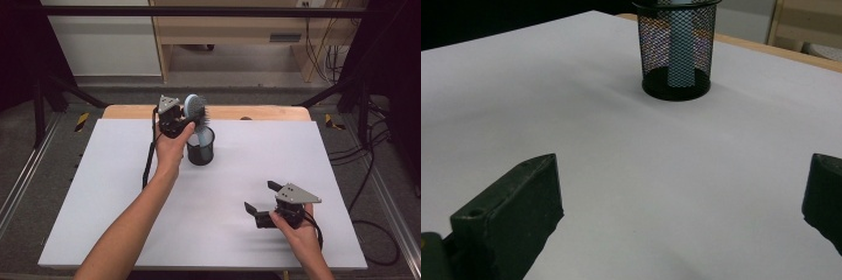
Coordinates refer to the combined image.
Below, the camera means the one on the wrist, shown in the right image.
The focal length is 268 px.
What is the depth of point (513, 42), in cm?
46.3
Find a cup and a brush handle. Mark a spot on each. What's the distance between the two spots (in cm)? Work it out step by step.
Cup: at (656, 42), depth ≈ 26.3 cm
Brush handle: at (680, 52), depth ≈ 26.5 cm
Gap across the image ≈ 2.6 cm
Depth gap = 26.5 - 26.3 = 0.2 cm
Total distance = √(gap across the image² + depth gap²) = √(2.6² + 0.2²) = 2.6 cm
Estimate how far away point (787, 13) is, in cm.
128.3
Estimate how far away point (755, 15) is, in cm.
135.3
